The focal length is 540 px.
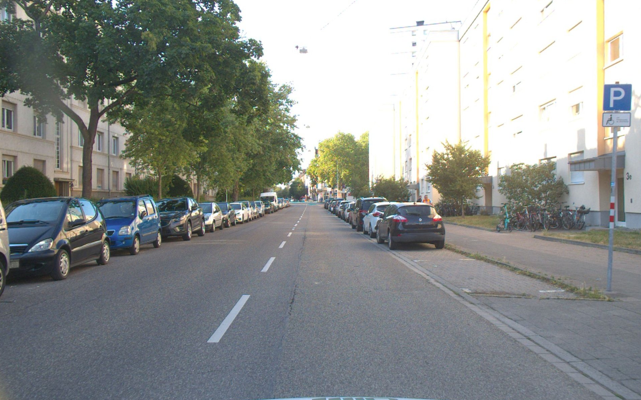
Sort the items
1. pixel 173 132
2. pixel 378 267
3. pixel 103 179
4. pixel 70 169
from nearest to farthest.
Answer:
pixel 378 267
pixel 173 132
pixel 70 169
pixel 103 179

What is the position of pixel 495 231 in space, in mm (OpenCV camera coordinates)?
(7989, 1354, 24704)

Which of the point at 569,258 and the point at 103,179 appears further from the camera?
the point at 103,179

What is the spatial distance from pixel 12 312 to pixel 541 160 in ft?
89.3

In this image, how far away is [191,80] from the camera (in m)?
18.8

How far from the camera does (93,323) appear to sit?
6679 millimetres

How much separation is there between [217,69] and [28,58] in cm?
649

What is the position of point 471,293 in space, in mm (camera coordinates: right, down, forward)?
(2554, 1499, 9133)

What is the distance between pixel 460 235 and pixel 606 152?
22.6ft

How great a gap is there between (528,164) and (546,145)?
2.66 meters

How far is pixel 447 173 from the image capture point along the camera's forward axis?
33.6 m

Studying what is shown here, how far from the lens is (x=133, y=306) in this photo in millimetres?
7809

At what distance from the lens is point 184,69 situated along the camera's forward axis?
17542 mm

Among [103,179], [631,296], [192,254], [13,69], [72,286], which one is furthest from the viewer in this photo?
[103,179]

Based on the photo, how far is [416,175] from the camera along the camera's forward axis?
59.8 meters

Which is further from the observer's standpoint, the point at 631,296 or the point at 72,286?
the point at 72,286

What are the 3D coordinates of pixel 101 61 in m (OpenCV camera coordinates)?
(-7.10, -4.28, 17.65)

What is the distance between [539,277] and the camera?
10.6 m

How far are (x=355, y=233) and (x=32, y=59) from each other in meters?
15.6

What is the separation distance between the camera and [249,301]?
8.22 metres

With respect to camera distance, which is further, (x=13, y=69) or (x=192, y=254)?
(x=13, y=69)

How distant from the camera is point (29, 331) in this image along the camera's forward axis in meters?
6.20

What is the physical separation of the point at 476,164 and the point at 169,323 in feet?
96.9
